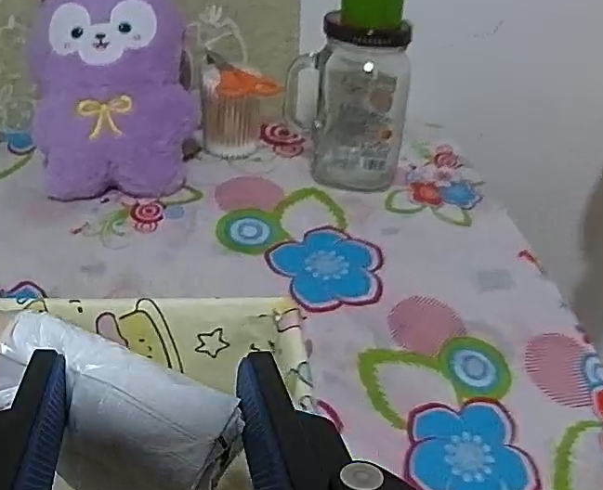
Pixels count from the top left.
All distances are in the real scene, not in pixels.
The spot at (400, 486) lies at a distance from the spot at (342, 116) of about 38.4 centimeters.
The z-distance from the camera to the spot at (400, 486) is 8.2 centimeters.
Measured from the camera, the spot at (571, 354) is 35.1 centimeters away.
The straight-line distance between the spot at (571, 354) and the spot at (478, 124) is 35.2 centimeters.
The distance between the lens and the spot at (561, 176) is 70.3 centimeters.
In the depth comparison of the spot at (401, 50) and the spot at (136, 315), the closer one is the spot at (136, 315).
